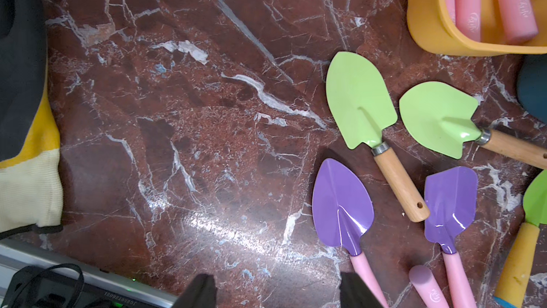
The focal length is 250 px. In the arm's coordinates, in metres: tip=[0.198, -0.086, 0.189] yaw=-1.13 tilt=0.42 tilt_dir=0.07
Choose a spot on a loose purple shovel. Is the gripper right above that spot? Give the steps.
Loose purple shovel: pixel (341, 205)
Going straight down, the gripper lands at: (250, 181)
Error right in the image ≈ 0.102 m
Error up in the image ≈ -0.027 m
Image right, in the arm's axes = (cos(yaw), sin(yaw)) = (cos(-1.13), sin(-1.13)) = (0.427, -0.904)
Image up, in the arm's axes = (-sin(yaw), cos(yaw)) = (0.904, 0.427)
Move = error right × image right + error up × image up = 0.102 × (0.427, -0.904) + (-0.027) × (0.904, 0.427) = (0.019, -0.104) m
Goal = tip + move = (0.198, -0.086) + (0.019, -0.104) = (0.217, -0.190) m
Length of the move = √(0.019² + (-0.104)²) = 0.106 m
Lined up (within 0.02 m)? 0.106 ≥ 0.02, so no
